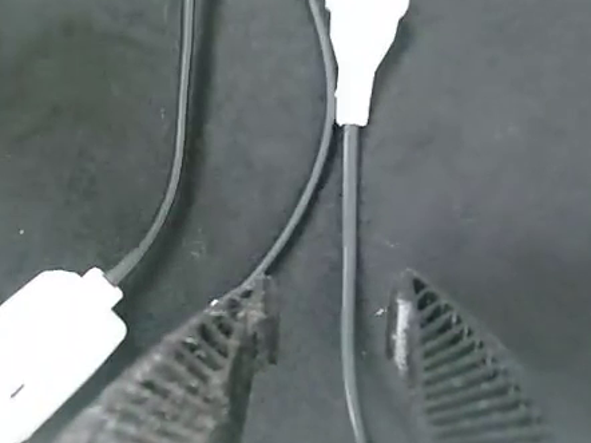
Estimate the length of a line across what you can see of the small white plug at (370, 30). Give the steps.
Physical size ~ 1.9 cm
Endpoints: (330, 30), (396, 30)
Size in pixels = 396 - 330 = 66 px
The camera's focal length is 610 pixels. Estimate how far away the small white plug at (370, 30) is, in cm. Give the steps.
Distance = focal length * physical size / size in pixels = 610 * 1.9 / 66 = 17.6 cm
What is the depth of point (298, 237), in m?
0.18
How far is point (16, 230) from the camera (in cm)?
18.5
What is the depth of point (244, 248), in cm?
18.3
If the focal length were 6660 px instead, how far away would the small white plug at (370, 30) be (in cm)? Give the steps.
Distance = focal length * physical size / size in pixels = 6660 * 1.9 / 66 = 191.7 cm
